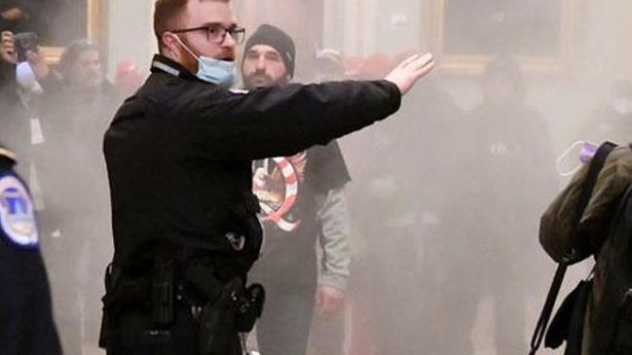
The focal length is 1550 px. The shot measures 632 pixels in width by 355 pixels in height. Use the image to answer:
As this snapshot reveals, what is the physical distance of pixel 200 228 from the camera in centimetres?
319

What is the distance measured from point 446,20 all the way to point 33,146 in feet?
16.2

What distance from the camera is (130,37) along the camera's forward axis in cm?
1148

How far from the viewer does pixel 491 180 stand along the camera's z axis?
24.3 ft

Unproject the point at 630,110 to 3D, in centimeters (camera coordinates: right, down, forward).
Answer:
(172, -37, 861)

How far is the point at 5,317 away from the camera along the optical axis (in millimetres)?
1743

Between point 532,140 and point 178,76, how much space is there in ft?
14.2

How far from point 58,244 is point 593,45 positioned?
4672mm

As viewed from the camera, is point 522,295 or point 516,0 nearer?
point 522,295

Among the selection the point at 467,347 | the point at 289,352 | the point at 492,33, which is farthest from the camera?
the point at 492,33

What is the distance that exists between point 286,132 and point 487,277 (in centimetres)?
431

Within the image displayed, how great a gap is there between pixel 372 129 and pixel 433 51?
12.7ft

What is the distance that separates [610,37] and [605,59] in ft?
0.68

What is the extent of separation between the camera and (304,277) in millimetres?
4687

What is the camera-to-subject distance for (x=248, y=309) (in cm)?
326

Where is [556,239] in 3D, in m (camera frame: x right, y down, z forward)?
(0.47, 0.12, 3.07)

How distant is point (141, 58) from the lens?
1143 centimetres

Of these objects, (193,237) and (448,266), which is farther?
(448,266)

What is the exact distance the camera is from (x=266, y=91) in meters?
3.14

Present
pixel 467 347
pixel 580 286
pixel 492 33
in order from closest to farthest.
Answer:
pixel 580 286 → pixel 467 347 → pixel 492 33

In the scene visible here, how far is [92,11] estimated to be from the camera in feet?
37.5

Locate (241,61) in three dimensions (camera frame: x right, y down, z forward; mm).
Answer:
(-224, -351, 4701)

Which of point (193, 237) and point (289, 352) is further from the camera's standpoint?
point (289, 352)
